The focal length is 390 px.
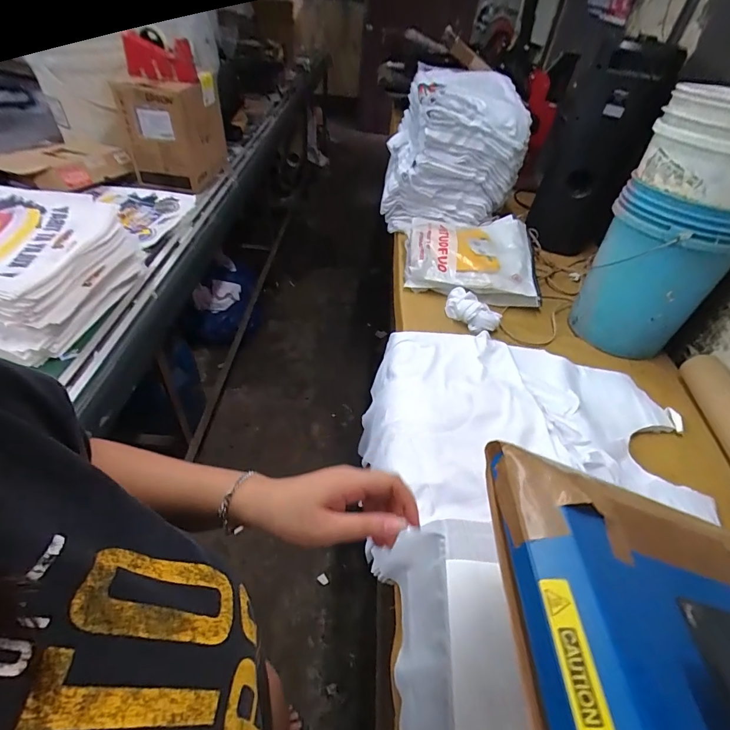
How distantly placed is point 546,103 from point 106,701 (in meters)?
2.46

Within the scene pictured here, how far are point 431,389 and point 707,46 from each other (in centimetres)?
129.4

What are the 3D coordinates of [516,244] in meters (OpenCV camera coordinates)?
(0.504, -0.402, 1.317)

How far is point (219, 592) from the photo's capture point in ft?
0.84

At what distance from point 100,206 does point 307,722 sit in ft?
4.54

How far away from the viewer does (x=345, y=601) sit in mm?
1248

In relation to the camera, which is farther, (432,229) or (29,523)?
(432,229)

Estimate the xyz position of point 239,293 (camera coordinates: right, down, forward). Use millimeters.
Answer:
(-613, -349, 1927)

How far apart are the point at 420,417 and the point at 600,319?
635mm

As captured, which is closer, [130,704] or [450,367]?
[130,704]

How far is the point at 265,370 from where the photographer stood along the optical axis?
5.975 feet

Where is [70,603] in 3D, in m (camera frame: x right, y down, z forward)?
(-0.133, 0.107, 0.178)

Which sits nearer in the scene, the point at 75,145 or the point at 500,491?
the point at 500,491

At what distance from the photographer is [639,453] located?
83.7 centimetres

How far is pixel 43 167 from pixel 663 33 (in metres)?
1.97

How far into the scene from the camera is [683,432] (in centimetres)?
88.9

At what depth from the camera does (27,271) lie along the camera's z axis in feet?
2.45

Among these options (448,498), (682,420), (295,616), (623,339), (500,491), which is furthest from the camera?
(295,616)

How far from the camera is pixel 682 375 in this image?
1021mm

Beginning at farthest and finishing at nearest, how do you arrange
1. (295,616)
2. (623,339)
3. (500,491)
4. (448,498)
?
(295,616)
(623,339)
(448,498)
(500,491)

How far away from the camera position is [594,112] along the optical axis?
48.73 inches

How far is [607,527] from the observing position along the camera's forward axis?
34.5cm

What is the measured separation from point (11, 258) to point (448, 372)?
903mm
